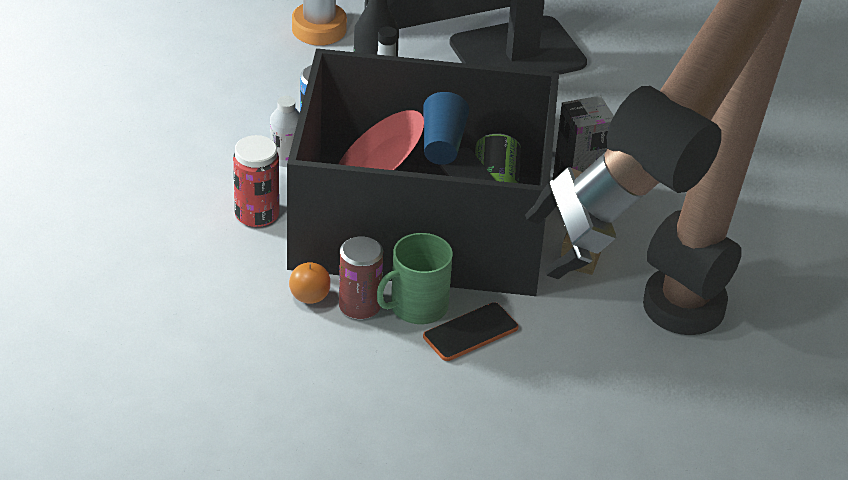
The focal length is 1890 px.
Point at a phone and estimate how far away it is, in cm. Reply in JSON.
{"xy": [470, 331], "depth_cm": 292.9}
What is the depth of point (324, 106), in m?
3.165
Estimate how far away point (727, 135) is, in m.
2.764
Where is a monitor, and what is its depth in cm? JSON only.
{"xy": [499, 41], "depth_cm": 349.5}
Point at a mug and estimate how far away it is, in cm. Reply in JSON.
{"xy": [419, 279], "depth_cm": 288.3}
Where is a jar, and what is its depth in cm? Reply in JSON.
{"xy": [256, 181], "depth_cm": 302.5}
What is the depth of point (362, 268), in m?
2.871
